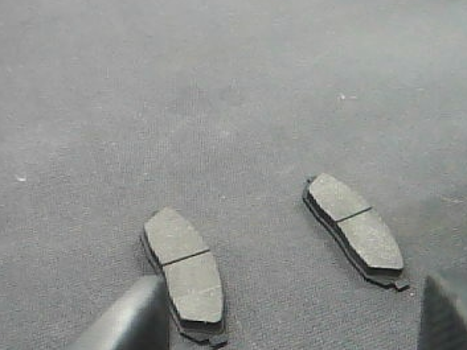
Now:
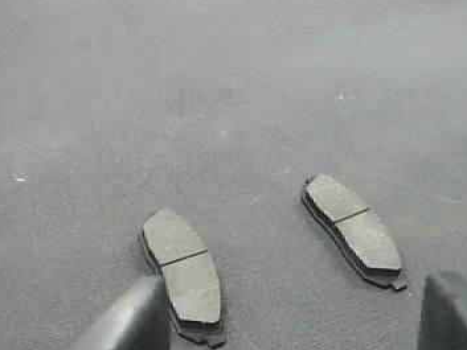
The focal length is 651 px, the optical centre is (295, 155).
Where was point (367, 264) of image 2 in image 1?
[368, 264]
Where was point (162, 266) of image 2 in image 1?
[163, 265]
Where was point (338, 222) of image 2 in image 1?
[339, 222]
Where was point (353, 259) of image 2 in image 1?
[355, 258]
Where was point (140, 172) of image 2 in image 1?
[142, 171]
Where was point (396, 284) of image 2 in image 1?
[398, 284]
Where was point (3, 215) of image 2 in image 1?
[4, 215]
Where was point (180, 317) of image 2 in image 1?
[182, 317]
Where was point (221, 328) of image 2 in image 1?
[223, 327]
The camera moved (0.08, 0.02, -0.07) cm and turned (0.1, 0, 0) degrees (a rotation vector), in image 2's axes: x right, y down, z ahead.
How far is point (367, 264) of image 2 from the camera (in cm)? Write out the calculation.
Match in image 1: (368, 264)
Lens distortion: small
Without the rotation = (368, 264) rotated by (-0.1, 0, 0) degrees = (368, 265)
Parallax in x = 368 − 367 = 1 px, too small to triangulate
Depth ≈ 42.0 cm
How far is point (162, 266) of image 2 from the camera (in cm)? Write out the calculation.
Match in image 1: (163, 265)
Lens distortion: small
Without the rotation = (163, 265) rotated by (-0.1, 0, 0) degrees = (163, 266)
Parallax in x = 163 − 162 = 1 px, too small to triangulate
Depth ≈ 40.6 cm
